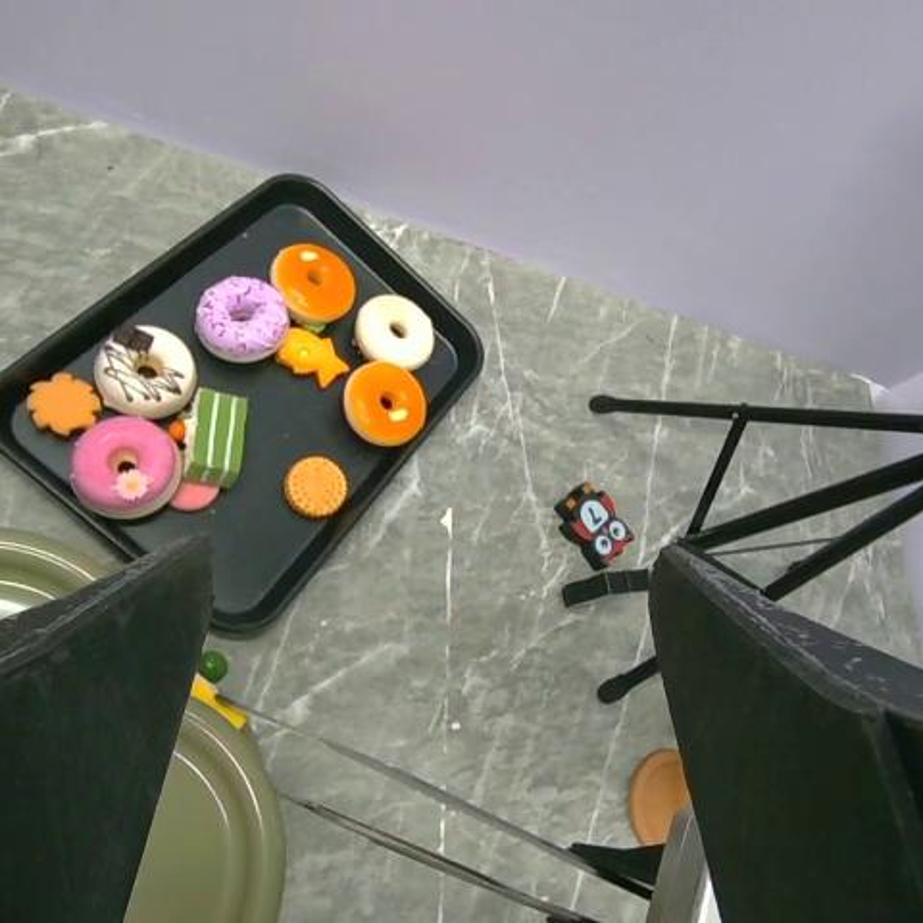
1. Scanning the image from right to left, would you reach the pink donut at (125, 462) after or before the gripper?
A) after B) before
A) after
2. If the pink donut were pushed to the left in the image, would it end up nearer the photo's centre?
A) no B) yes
A) no
